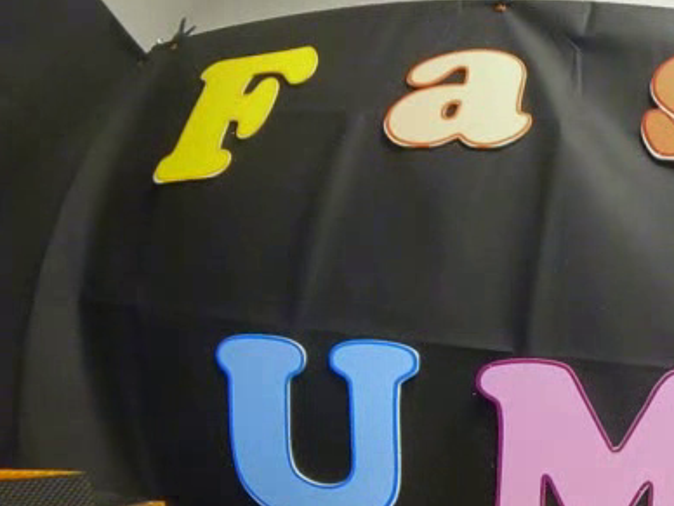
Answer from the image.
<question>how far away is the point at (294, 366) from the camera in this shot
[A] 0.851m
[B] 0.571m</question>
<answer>A</answer>
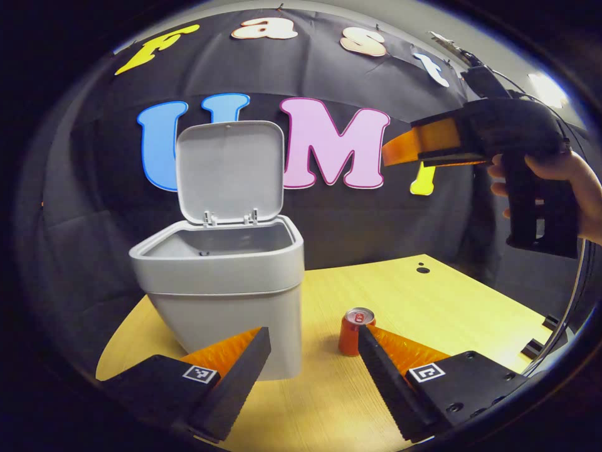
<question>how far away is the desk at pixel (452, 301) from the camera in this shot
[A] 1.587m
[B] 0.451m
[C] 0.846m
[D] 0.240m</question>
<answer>B</answer>
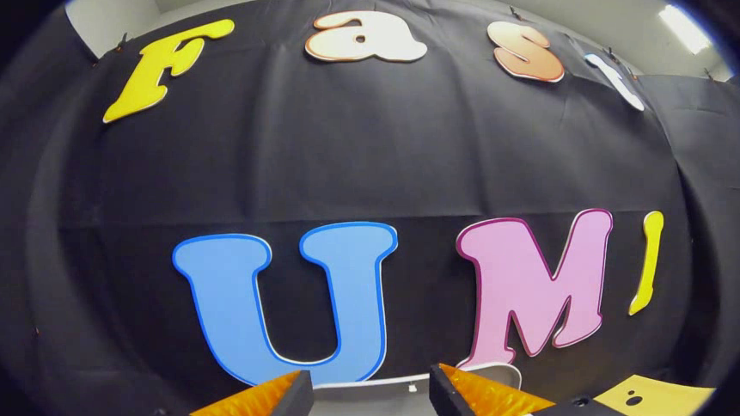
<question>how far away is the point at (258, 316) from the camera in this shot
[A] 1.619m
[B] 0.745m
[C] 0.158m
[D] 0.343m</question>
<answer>D</answer>
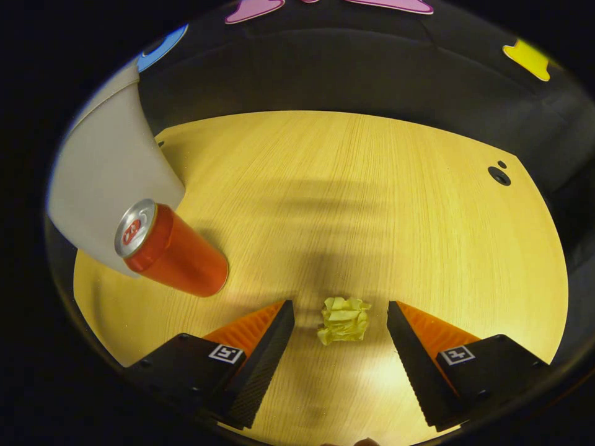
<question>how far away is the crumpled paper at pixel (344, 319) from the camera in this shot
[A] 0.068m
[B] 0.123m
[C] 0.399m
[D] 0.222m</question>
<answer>B</answer>
